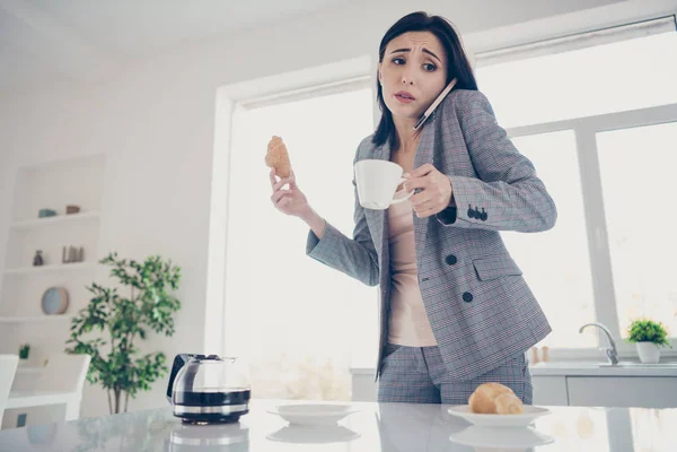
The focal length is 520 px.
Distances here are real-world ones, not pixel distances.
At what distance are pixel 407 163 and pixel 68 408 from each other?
2370 mm

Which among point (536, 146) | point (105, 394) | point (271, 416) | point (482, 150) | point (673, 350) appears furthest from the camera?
point (105, 394)

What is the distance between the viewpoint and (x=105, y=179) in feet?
13.3

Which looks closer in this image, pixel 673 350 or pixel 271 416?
pixel 271 416

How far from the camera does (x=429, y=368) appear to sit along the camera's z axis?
1062mm

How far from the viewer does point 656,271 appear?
2754 mm

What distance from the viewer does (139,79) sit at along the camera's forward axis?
4.15m

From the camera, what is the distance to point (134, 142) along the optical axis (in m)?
4.02

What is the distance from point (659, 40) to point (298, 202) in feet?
9.04

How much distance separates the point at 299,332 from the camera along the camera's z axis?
3414mm

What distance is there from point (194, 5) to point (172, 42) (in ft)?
1.77

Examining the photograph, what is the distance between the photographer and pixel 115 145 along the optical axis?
410cm

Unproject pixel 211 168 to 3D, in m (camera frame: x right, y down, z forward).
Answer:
(-0.89, -0.40, 3.67)

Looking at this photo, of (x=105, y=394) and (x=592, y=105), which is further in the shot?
(x=105, y=394)

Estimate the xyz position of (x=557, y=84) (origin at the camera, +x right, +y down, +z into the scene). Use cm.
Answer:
(130, -84, 312)

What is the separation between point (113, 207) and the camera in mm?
3969

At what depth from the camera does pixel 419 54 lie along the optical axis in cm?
125

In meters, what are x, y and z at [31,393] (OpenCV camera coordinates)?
(-1.45, 0.79, 2.47)

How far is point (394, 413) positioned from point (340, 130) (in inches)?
118

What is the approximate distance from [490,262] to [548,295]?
2.06 metres

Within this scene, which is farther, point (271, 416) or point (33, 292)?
point (33, 292)

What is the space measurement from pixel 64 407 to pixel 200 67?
2.46 meters

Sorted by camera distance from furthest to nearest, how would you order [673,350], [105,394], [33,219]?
[33,219]
[105,394]
[673,350]
